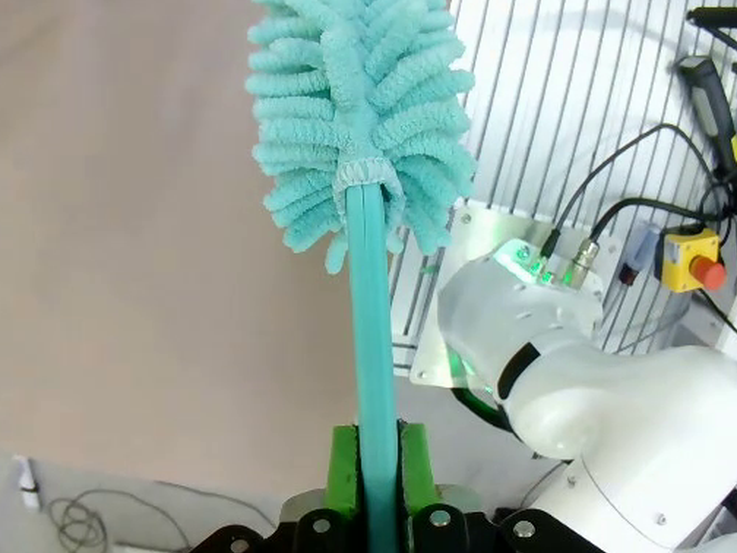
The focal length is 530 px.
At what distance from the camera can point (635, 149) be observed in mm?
600

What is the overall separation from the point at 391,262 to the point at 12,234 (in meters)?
0.406

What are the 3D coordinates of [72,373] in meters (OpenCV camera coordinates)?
(-0.287, 0.092, 0.454)

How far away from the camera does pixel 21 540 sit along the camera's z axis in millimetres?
1639

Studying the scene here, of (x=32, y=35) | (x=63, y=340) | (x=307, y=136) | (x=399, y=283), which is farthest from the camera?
(x=399, y=283)

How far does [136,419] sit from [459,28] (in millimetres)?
526

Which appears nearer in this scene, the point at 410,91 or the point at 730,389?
the point at 410,91

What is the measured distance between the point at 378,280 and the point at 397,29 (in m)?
0.068

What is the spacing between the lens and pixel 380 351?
5.07 inches

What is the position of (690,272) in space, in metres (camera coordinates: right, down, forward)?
(0.421, -0.010, 0.607)

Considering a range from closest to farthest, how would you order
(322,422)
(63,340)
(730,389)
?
(730,389) < (63,340) < (322,422)

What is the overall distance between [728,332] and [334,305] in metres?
0.536

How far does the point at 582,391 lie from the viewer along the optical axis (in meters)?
0.388

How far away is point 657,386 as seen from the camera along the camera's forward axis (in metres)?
0.318

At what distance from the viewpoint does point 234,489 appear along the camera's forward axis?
0.530 meters

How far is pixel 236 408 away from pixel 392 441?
1.316 feet

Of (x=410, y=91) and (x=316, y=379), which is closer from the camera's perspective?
(x=410, y=91)

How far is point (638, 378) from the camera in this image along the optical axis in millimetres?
340

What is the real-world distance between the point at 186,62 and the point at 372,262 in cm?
32.4

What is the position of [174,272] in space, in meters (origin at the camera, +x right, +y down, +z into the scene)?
(-0.165, -0.004, 0.434)

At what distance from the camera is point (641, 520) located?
29.2cm

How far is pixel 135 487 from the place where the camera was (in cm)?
160.0

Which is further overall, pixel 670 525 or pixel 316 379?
pixel 316 379
